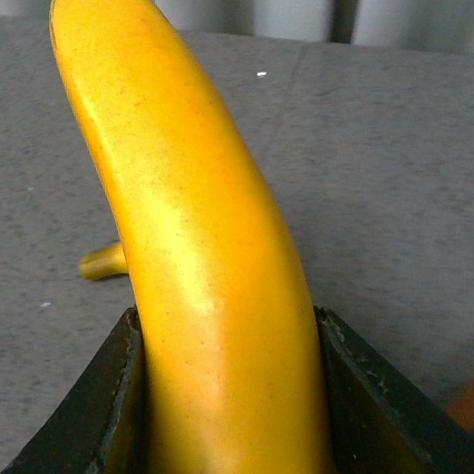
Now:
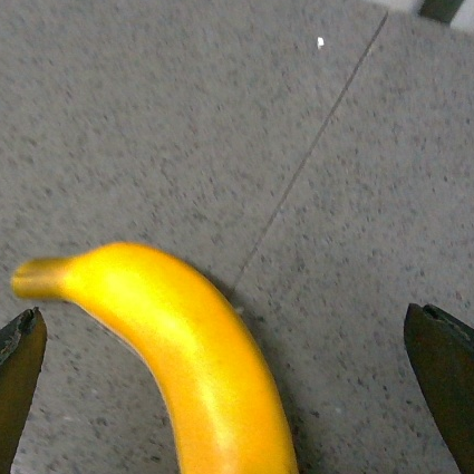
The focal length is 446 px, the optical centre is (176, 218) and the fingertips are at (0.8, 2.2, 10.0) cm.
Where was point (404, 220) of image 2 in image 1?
[342, 176]
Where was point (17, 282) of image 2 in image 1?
[83, 268]
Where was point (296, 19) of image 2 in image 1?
[241, 63]
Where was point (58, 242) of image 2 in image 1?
[105, 242]
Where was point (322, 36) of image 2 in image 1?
[261, 70]
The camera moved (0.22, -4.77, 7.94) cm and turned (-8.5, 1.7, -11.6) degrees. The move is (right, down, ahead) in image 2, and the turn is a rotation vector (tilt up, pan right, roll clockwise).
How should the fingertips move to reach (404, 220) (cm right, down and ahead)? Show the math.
Same point in image 1: (342, 176)
Lens distortion: small
Without the rotation = (342, 176) rotated by (8.5, -1.7, 11.6) degrees = (342, 143)
Disparity in y = 143 - 220 = -77 px
Pixels from centre = 143 - 218 = -75 px
Depth = (focal length * move down - pixels from centre * move ahead) / disparity = (446 * (-4.77) - (-75) * 7.94) / (-77) = (-2127.42 - (-595.5)) / (-77) = -1531.92 / (-77) = 19.9 cm
Right of the camera = (x - centre x) * depth / focal length = (404 - 176) * 19.9 / 446 = 10.2 cm
Down from the camera = (y - centre y) * depth / focal length = (220 - 218) * 19.9 / 446 = 0.1 cm
Offset = (right, down, depth) - fingertips = (10.2, 0.1, 19.9) - (0.8, 2.2, 10.0) = (9.4, -2.1, 9.9) cm
Would closing now pinch that exact spot? no
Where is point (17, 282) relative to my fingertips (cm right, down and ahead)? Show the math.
Same point in image 1: (83, 268)
Lens distortion: small
Without the rotation = (83, 268) rotated by (8.5, -1.7, 11.6) degrees = (68, 181)
Disparity in y = 181 - 282 = -101 px
Pixels from centre = 181 - 218 = -37 px
Depth = (focal length * move down - pixels from centre * move ahead) / disparity = (446 * (-4.77) - (-37) * 7.94) / (-101) = (-2127.42 - (-293.78)) / (-101) = -1833.64 / (-101) = 18.2 cm
Right of the camera = (x - centre x) * depth / focal length = (17 - 176) * 18.2 / 446 = -6.5 cm
Down from the camera = (y - centre y) * depth / focal length = (282 - 218) * 18.2 / 446 = 2.6 cm
Offset = (right, down, depth) - fingertips = (-6.5, 2.6, 18.2) - (0.8, 2.2, 10.0) = (-7.3, 0.4, 8.2) cm
Would closing now pinch that exact spot? no
